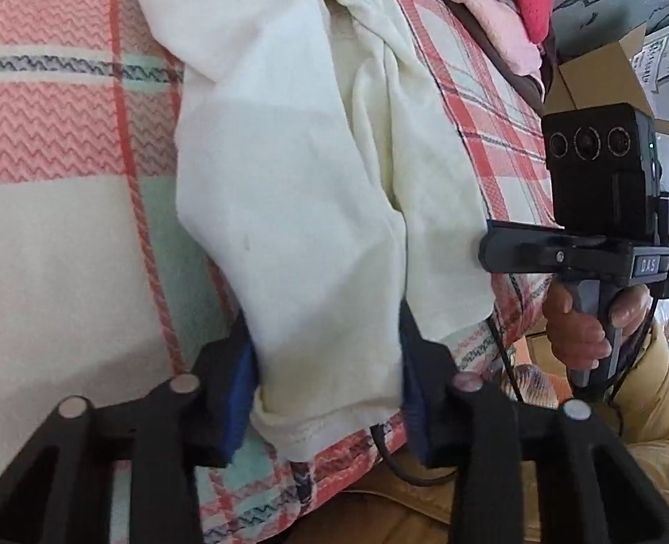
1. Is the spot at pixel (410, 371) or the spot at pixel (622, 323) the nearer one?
the spot at pixel (410, 371)
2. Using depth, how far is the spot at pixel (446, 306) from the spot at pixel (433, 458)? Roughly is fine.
11 cm
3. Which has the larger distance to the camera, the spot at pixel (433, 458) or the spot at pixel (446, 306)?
the spot at pixel (446, 306)
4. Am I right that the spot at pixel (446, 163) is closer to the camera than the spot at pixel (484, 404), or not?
no
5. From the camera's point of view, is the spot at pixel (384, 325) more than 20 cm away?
no
